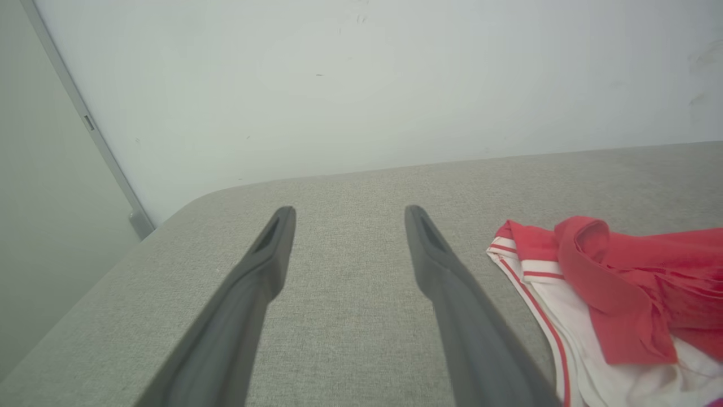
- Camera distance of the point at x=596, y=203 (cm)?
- 31.0 cm
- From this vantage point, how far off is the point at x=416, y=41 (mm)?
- 566 mm
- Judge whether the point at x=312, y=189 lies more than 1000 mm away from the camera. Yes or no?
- no
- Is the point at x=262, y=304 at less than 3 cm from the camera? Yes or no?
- no
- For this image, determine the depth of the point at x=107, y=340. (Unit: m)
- 0.252 m
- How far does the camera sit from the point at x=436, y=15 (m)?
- 0.541 m
